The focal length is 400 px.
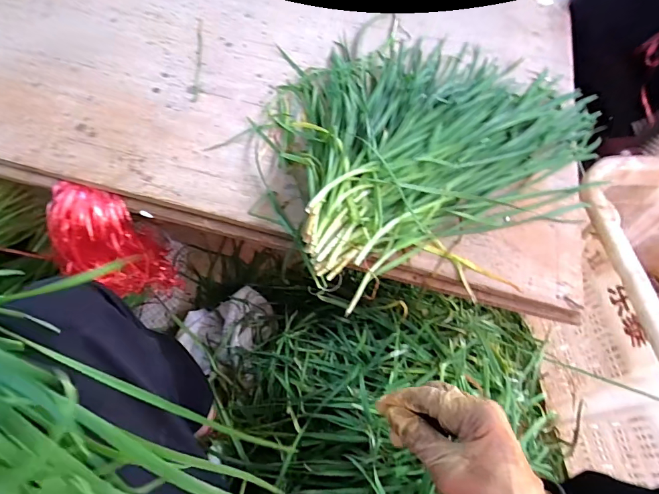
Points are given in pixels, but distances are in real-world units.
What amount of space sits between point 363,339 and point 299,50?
1.584 feet

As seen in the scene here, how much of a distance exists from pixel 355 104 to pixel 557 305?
14.46 inches

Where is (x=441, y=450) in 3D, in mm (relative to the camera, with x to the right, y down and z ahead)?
(76, 138, 272)

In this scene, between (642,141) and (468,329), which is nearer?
(468,329)

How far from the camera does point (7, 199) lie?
2.178ft

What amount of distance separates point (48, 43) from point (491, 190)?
0.721 metres

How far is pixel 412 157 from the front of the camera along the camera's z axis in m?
0.494

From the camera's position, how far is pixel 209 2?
72.6cm

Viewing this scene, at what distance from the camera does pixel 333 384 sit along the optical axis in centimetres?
51.6

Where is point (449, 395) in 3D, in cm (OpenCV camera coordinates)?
(8.6, 10.6, 28.4)

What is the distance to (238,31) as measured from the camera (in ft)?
2.248

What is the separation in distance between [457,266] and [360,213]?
0.430ft

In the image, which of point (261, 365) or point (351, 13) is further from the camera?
point (351, 13)

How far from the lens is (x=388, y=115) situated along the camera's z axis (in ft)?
1.822

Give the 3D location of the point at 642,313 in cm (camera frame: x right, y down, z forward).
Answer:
(39.4, 8.4, 50.3)

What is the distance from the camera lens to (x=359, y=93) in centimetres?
59.2

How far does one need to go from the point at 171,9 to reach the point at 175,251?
0.469 m

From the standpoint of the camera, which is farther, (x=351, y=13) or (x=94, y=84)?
(x=351, y=13)

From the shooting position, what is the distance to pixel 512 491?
0.248 meters

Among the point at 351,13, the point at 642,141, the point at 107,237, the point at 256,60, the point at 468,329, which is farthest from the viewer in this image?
the point at 642,141

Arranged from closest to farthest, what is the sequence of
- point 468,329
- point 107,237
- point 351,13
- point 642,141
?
point 107,237
point 468,329
point 351,13
point 642,141

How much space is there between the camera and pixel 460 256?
0.472m

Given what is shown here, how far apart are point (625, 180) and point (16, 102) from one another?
3.052ft
